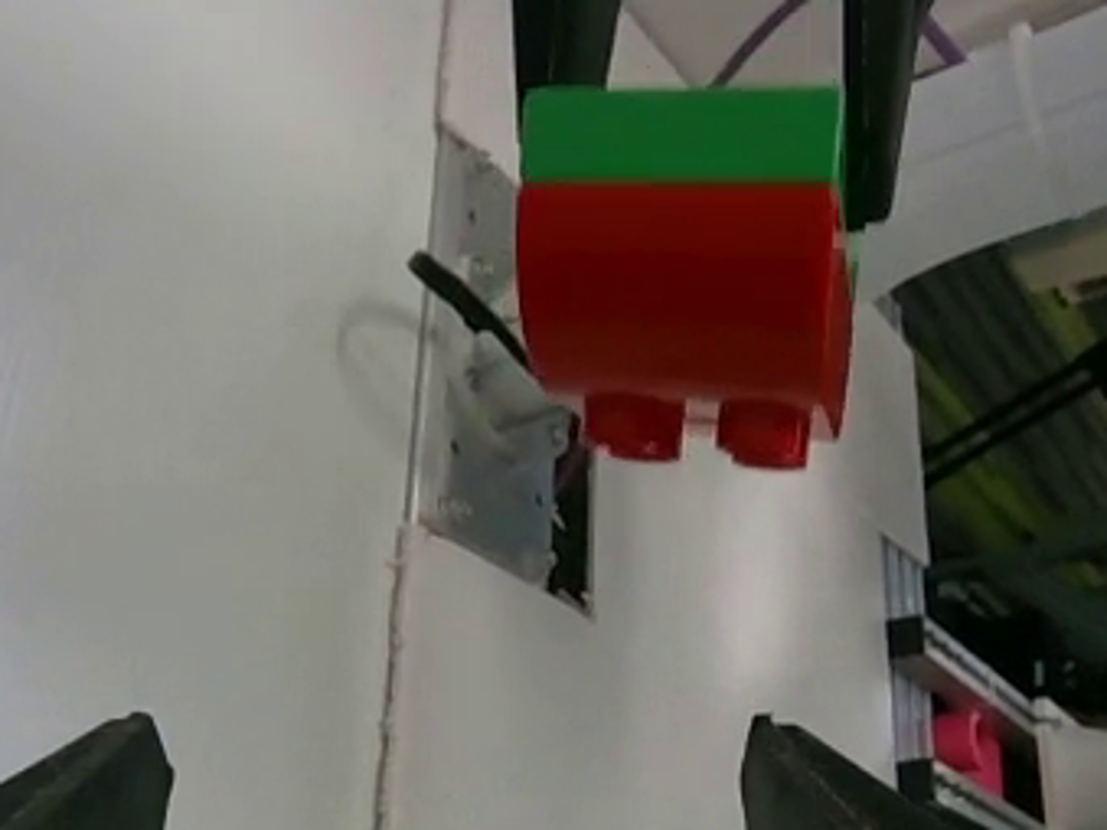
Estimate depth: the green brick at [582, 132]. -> Somewhere near 0.127 meters.
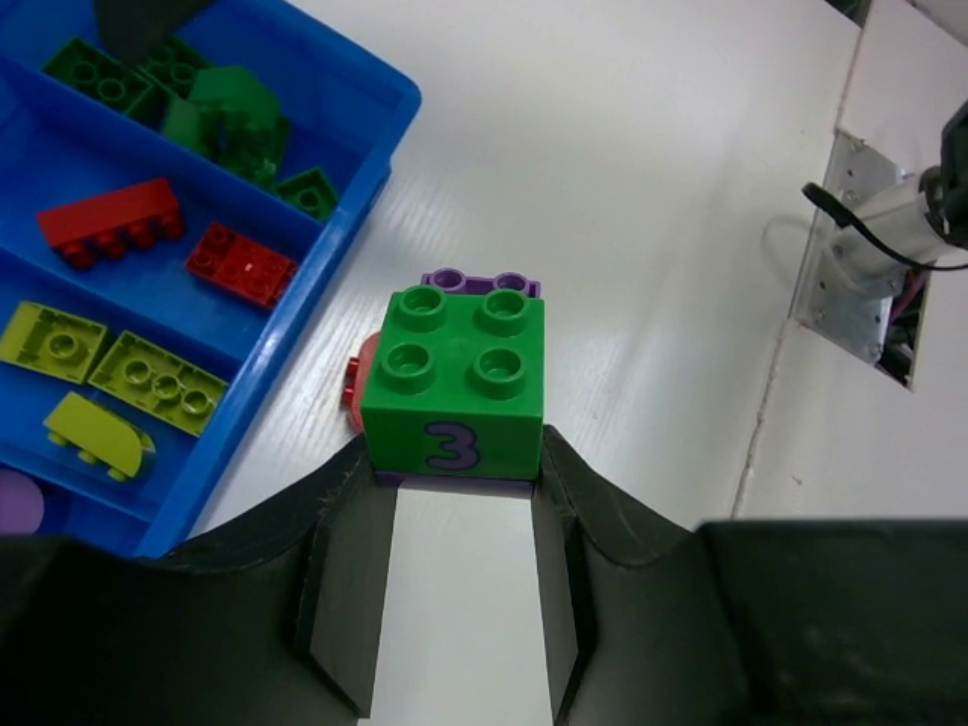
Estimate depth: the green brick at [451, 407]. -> Somewhere near 0.101 meters.
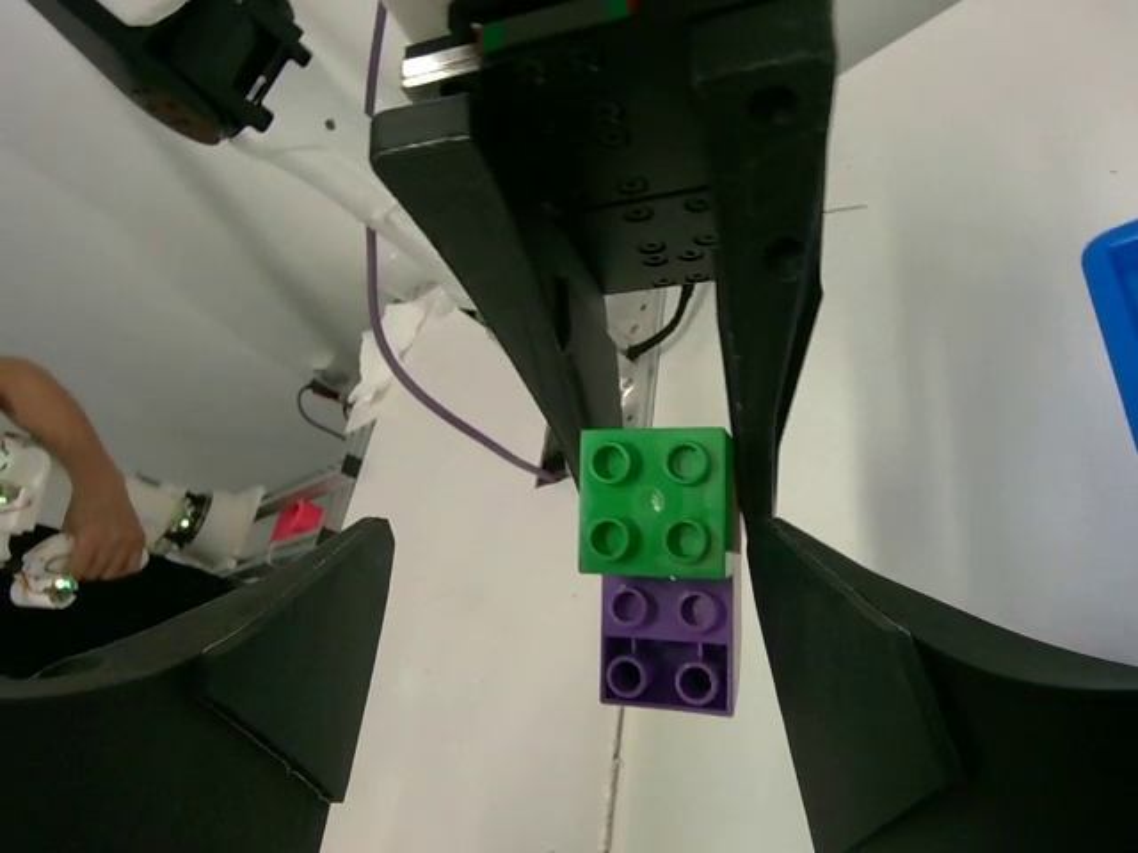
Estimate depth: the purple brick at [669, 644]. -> Somewhere near 0.164 meters.
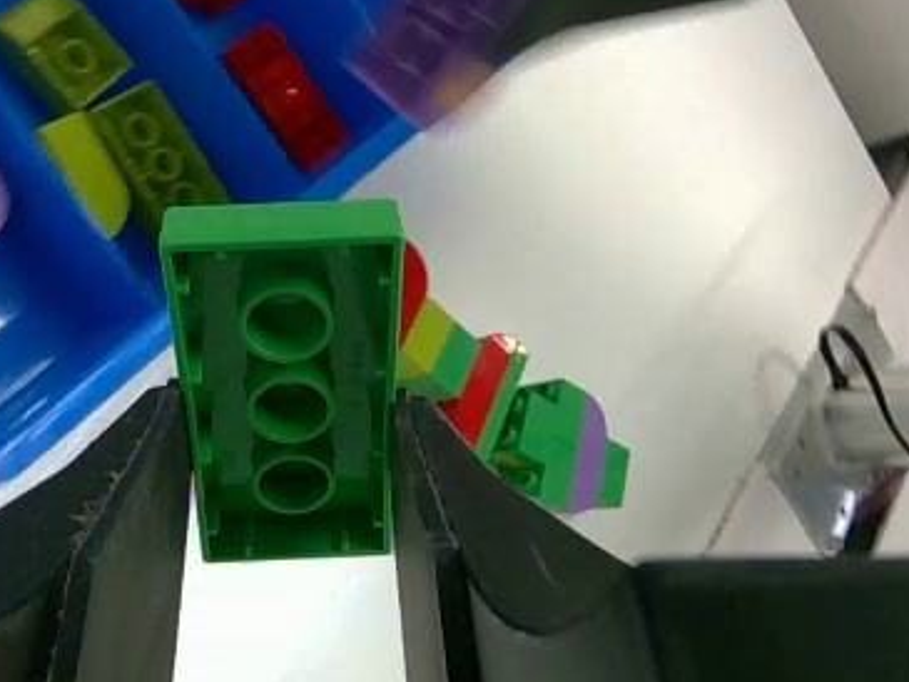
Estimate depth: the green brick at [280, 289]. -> Somewhere near 0.131 meters.
